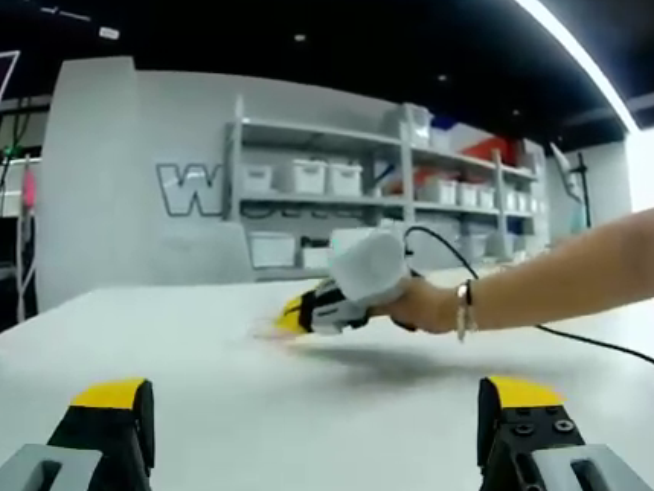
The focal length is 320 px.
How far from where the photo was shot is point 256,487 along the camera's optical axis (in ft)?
0.456

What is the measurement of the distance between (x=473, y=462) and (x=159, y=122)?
3.254 m

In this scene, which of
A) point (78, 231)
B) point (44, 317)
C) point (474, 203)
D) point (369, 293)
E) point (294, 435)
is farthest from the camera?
point (474, 203)

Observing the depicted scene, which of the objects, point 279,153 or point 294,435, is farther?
point 279,153

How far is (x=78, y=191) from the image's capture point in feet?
7.287

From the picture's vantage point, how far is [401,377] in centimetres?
30.3

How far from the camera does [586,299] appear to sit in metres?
0.232

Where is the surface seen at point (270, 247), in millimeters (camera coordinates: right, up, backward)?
(-484, -20, -2755)

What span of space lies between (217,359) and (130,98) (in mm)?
3122

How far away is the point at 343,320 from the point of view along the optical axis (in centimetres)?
34.6

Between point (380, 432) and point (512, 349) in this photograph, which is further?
point (512, 349)

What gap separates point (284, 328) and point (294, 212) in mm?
2841

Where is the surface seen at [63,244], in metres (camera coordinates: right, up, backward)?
(-2.296, 0.002, -2.140)

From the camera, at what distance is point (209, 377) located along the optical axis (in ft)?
0.966

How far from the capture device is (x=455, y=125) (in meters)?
4.300

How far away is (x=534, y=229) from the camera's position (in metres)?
4.368

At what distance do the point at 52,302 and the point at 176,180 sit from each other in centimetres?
164.1
